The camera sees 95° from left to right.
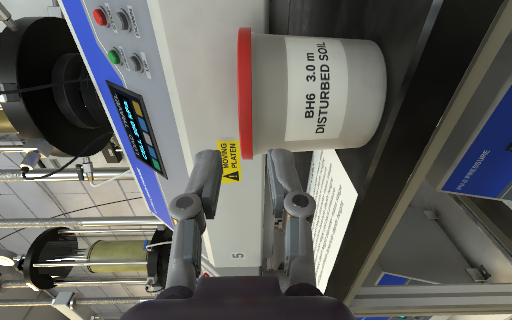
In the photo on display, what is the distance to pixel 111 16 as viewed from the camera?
256 mm

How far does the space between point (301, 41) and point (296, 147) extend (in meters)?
0.07

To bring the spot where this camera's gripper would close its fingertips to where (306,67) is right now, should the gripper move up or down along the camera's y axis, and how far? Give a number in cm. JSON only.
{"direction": "up", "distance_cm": 6.8}

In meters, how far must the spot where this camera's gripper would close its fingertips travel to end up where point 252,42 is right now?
0.09

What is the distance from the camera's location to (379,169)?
18.3 centimetres

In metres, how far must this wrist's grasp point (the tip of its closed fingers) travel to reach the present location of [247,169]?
0.20

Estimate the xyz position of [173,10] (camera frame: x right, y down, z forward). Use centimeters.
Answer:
(-7.2, -13.0, 20.5)

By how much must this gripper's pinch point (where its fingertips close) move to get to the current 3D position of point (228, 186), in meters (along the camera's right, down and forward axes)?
(-0.033, 0.031, 0.217)

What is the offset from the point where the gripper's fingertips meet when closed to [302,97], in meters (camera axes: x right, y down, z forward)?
(0.036, -0.048, 0.036)

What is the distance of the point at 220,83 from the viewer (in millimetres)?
245

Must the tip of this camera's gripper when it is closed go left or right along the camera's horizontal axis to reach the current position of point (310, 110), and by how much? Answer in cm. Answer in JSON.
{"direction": "right", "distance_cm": 4.2}

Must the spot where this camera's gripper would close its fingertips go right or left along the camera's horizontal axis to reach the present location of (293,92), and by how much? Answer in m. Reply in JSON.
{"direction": "right", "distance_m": 0.030}

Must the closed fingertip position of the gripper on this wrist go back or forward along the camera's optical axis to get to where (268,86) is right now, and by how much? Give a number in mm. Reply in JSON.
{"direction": "forward", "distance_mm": 33}

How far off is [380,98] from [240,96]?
0.09 metres

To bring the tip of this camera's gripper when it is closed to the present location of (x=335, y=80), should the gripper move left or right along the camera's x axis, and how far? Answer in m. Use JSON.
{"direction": "right", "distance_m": 0.058}

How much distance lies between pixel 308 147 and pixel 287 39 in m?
0.08

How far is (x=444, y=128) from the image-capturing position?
18.8cm

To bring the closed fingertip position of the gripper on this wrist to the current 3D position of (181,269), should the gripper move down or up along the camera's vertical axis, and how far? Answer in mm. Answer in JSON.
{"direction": "down", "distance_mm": 28}

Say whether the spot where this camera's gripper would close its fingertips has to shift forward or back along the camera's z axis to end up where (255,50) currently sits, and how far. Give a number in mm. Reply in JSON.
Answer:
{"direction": "forward", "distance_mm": 37}

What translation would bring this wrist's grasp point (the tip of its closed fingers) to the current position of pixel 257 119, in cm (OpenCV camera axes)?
(0.7, -3.4, 4.0)
